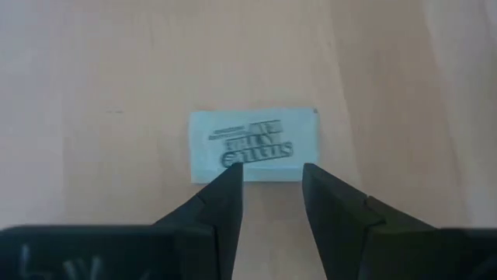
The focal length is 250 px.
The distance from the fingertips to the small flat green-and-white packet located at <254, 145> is 2.0 centimeters.
